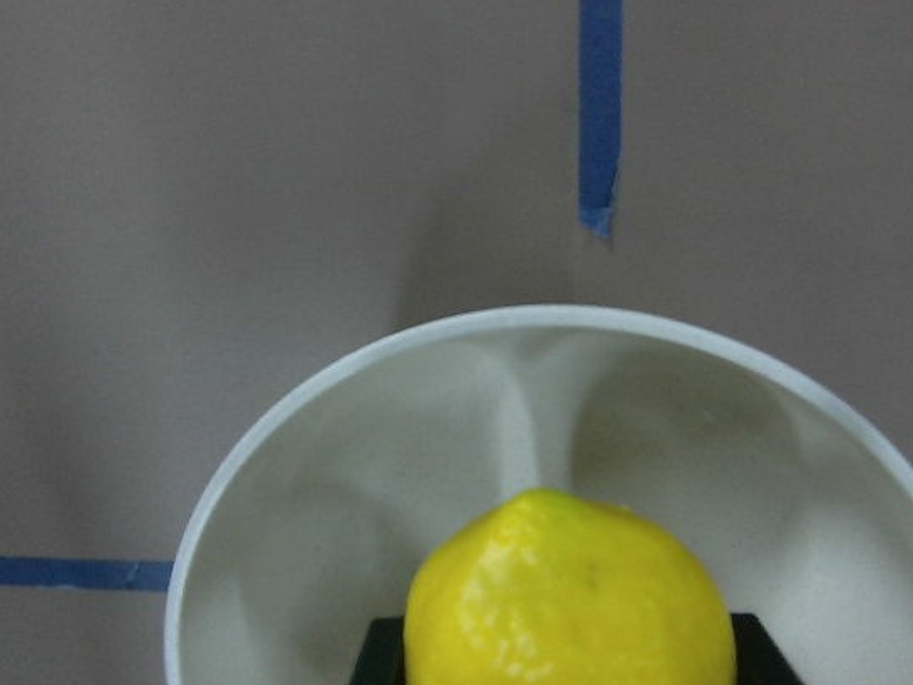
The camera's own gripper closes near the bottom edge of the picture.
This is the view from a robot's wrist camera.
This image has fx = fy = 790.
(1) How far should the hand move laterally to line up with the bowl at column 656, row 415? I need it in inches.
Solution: Right 1.1 inches.
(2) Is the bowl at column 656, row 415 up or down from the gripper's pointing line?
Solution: Up.
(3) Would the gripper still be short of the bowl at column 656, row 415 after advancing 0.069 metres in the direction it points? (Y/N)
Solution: N.
